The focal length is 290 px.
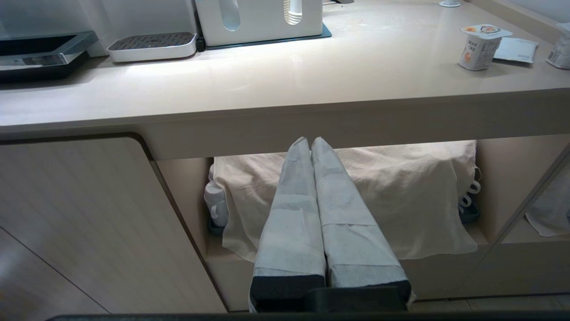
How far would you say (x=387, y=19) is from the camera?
757 millimetres

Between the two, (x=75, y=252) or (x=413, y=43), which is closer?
(x=413, y=43)

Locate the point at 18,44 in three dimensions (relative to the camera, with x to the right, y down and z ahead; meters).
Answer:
(-0.559, -0.251, 0.607)

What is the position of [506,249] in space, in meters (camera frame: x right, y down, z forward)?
(0.637, 0.245, 0.825)

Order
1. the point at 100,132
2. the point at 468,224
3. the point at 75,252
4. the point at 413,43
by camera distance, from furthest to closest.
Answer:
the point at 468,224 → the point at 75,252 → the point at 413,43 → the point at 100,132

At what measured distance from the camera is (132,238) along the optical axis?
0.699 meters

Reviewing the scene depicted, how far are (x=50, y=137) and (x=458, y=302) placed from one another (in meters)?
1.304

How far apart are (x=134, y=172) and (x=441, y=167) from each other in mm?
717

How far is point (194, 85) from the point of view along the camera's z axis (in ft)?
1.766

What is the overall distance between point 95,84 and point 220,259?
53.2cm

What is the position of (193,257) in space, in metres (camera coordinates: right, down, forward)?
(-0.240, 0.245, 0.766)

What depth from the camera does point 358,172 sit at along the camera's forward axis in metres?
0.782

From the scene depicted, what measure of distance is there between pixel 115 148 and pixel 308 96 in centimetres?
34.6

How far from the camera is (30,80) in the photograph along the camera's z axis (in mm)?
596

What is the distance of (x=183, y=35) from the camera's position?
66.9 cm

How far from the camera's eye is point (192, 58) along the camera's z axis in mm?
637

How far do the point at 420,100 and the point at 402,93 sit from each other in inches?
1.21

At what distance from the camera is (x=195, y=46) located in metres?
0.645

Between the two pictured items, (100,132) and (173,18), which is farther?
(173,18)

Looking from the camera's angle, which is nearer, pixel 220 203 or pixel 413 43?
pixel 413 43

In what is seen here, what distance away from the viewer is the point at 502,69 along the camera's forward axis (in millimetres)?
515

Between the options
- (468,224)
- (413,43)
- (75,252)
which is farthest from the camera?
(468,224)

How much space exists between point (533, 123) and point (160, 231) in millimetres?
785
